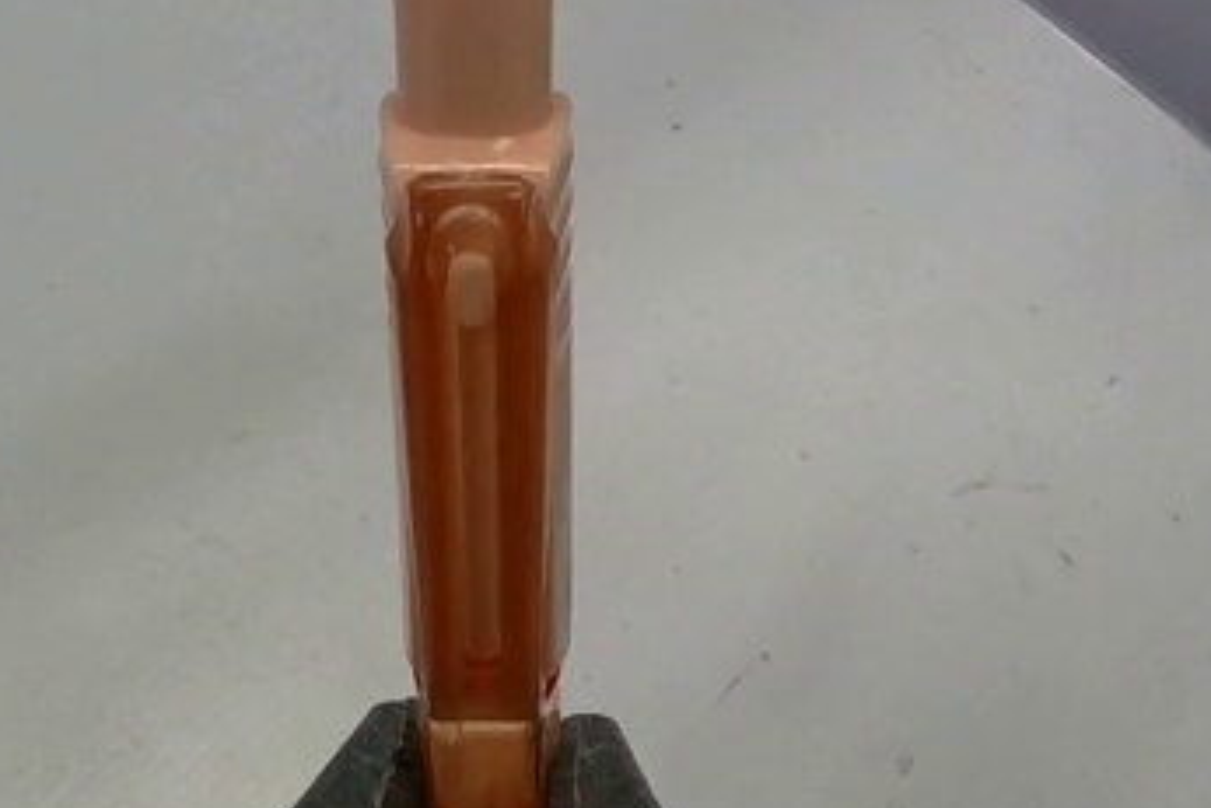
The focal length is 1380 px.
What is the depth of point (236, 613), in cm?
34.9
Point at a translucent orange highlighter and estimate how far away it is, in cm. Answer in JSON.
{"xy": [474, 120], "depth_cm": 9.1}
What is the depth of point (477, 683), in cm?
11.4
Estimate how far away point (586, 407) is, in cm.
40.9
